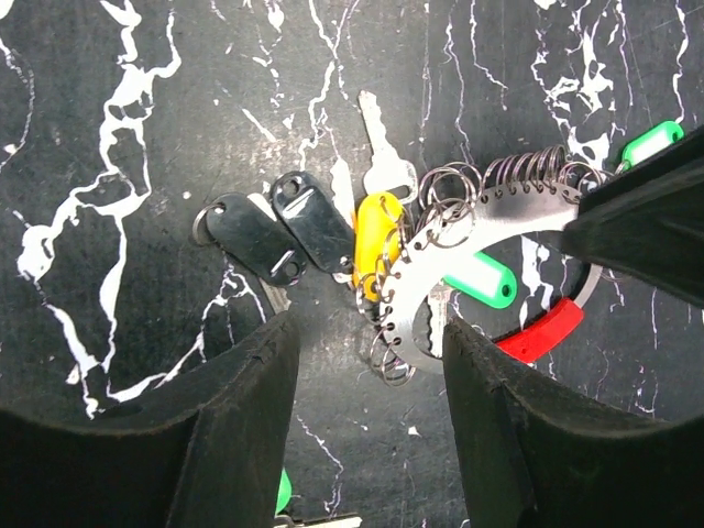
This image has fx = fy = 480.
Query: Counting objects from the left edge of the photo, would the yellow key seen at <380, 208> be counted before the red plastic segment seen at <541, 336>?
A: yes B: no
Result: A
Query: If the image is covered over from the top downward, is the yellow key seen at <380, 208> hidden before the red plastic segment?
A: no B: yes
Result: B
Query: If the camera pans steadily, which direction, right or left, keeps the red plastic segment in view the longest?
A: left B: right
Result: B
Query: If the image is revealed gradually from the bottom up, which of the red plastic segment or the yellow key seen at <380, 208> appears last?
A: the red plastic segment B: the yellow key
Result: B
